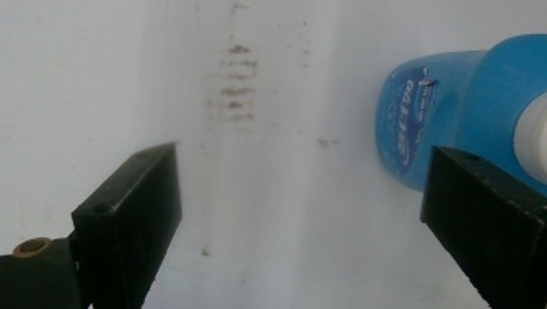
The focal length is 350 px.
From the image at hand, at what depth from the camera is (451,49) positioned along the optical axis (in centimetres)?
27.6

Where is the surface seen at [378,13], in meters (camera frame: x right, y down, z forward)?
(0.081, -0.109, 0.275)

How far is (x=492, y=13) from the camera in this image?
0.269m

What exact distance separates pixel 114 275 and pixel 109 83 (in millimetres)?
265

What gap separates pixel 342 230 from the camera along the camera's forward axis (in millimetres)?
305

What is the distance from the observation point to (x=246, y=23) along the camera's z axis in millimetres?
284

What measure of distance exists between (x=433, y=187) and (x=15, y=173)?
0.359 meters

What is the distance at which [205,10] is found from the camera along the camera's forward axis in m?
0.284

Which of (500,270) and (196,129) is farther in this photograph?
(196,129)

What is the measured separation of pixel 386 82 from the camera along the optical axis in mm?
271

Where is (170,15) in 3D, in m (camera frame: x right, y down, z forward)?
(-0.085, -0.114, 0.287)

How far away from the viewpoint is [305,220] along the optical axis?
0.306 metres

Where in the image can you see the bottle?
[445, 106]

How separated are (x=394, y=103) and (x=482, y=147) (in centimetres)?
11.2

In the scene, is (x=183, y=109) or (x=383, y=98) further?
(x=183, y=109)

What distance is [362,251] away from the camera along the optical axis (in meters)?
0.307

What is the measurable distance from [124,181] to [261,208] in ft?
0.755

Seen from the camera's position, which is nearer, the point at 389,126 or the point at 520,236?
the point at 520,236
